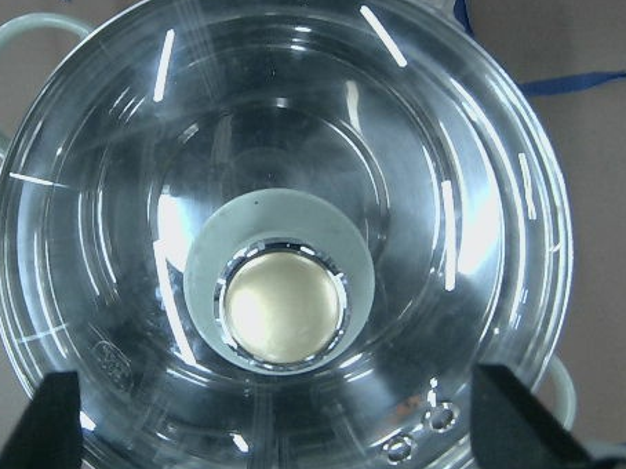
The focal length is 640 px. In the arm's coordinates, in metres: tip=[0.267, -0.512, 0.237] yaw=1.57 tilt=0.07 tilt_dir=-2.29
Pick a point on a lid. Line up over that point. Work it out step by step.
Lid: at (280, 202)
Where the gripper would land: (269, 323)
Offset right in the image ≈ 0.005 m
Offset up in the image ≈ 0.036 m
Image right, in the arm's axes = (cos(yaw), sin(yaw)) = (cos(1.57), sin(1.57)) = (0.001, 1.000)
Image up, in the arm's axes = (-sin(yaw), cos(yaw)) = (-1.000, 0.001)
Move = offset right * image right + offset up * image up = 0.005 * (0.001, 1.000) + 0.036 * (-1.000, 0.001) = (-0.036, 0.005) m
Target = tip + move = (0.267, -0.512) + (-0.036, 0.005) = (0.231, -0.507) m
Distance to move = sqrt((-0.036)^2 + 0.005^2) = 0.036 m
Lined up already (within 0.02 m)? 0.036 >= 0.02, so no
